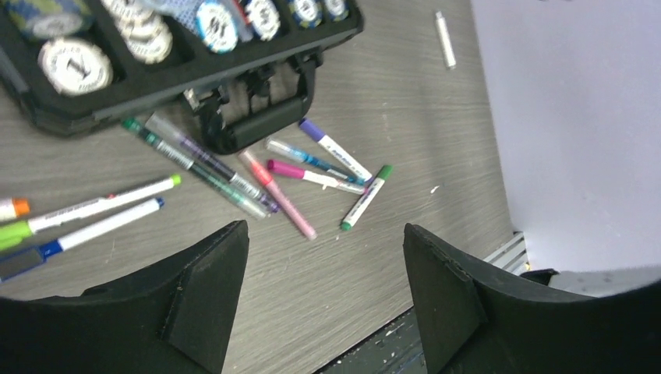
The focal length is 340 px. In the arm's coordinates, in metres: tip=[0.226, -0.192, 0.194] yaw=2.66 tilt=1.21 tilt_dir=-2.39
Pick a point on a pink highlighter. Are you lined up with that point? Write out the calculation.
Pink highlighter: pixel (246, 157)
Going straight down, the gripper lands at: (183, 243)
Offset right in the image ≈ 0.049 m
Offset up in the image ≈ 0.082 m
Image right, in the arm's axes = (cos(yaw), sin(yaw)) = (cos(2.66), sin(2.66)) = (-0.886, 0.463)
Image up, in the arm's axes = (-sin(yaw), cos(yaw)) = (-0.463, -0.886)
Move = offset right × image right + offset up × image up = 0.049 × (-0.886, 0.463) + 0.082 × (-0.463, -0.886) = (-0.081, -0.050) m
New position = tip + move = (0.226, -0.192) + (-0.081, -0.050) = (0.145, -0.242) m
Distance to move = √((-0.081)² + (-0.050)²) = 0.095 m
Lined up (within 0.02 m)? 0.095 ≥ 0.02, so no
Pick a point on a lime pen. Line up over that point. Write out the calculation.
Lime pen: pixel (365, 199)
Going straight down, the gripper lands at: (183, 243)
Offset right in the image ≈ 0.214 m
Offset up in the image ≈ 0.062 m
Image right, in the arm's axes = (cos(yaw), sin(yaw)) = (cos(2.66), sin(2.66)) = (-0.886, 0.463)
Image up, in the arm's axes = (-sin(yaw), cos(yaw)) = (-0.463, -0.886)
Move = offset right × image right + offset up × image up = 0.214 × (-0.886, 0.463) + 0.062 × (-0.463, -0.886) = (-0.218, 0.044) m
New position = tip + move = (0.226, -0.192) + (-0.218, 0.044) = (0.008, -0.148) m
Distance to move = √((-0.218)² + 0.044²) = 0.222 m
Lined up before moving (within 0.02 m)? 0.222 ≥ 0.02, so no
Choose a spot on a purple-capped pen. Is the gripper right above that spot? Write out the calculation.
Purple-capped pen: pixel (157, 124)
Going straight down, the gripper lands at: (183, 243)
Offset right in the image ≈ -0.032 m
Offset up in the image ≈ 0.094 m
Image right, in the arm's axes = (cos(yaw), sin(yaw)) = (cos(2.66), sin(2.66)) = (-0.886, 0.463)
Image up, in the arm's axes = (-sin(yaw), cos(yaw)) = (-0.463, -0.886)
Move = offset right × image right + offset up × image up = -0.032 × (-0.886, 0.463) + 0.094 × (-0.463, -0.886) = (-0.015, -0.098) m
New position = tip + move = (0.226, -0.192) + (-0.015, -0.098) = (0.211, -0.290) m
Distance to move = √((-0.015)² + (-0.098)²) = 0.099 m
Lined up (within 0.02 m)? 0.099 ≥ 0.02, so no
